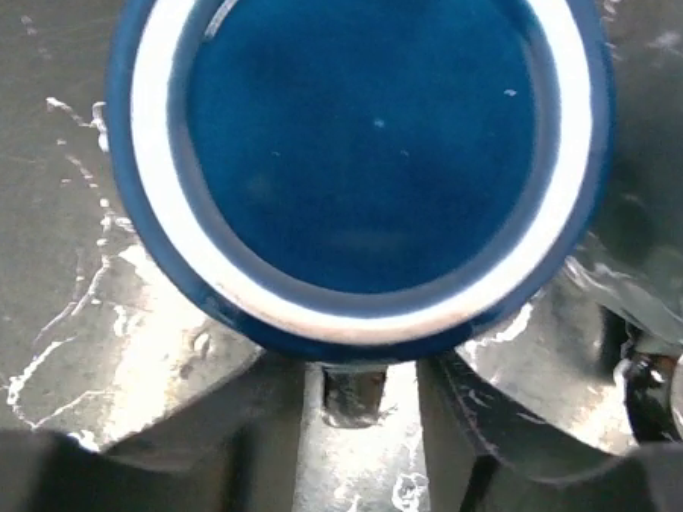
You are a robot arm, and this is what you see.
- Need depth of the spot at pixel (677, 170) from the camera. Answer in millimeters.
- Looks like 103 millimeters.
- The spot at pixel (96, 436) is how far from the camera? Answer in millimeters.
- Roughly 195 millimeters.
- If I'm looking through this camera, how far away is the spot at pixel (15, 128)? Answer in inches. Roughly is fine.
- Roughly 7 inches.
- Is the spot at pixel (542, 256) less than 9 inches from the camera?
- Yes.
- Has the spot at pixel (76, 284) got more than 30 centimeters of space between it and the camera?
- No.
